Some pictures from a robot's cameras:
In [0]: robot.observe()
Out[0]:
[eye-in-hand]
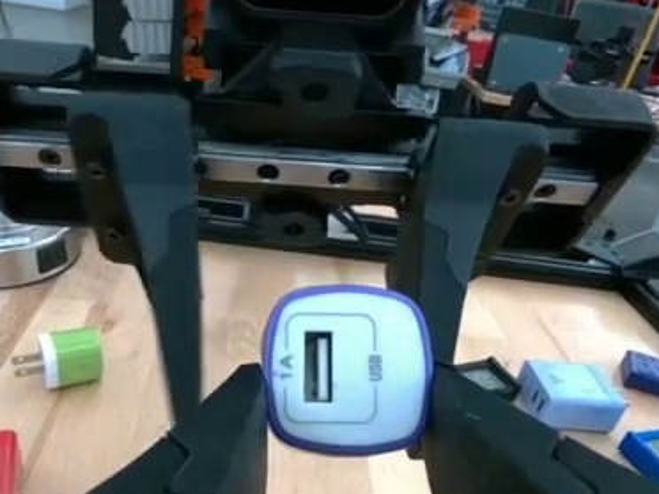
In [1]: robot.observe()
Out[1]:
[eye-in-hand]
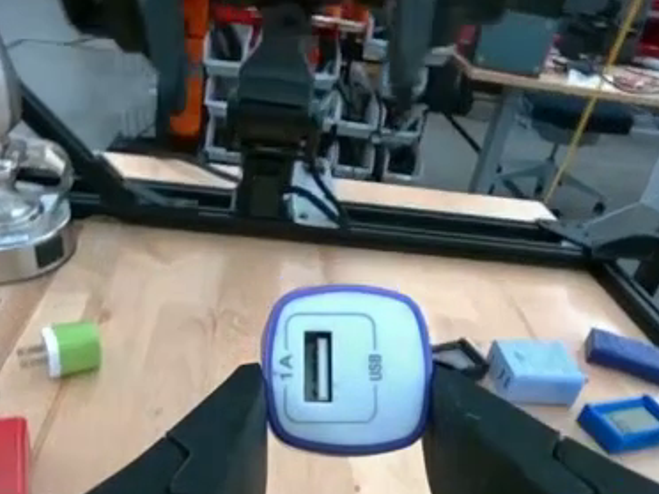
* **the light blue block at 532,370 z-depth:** 40 centimetres
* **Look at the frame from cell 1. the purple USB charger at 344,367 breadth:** 3 centimetres
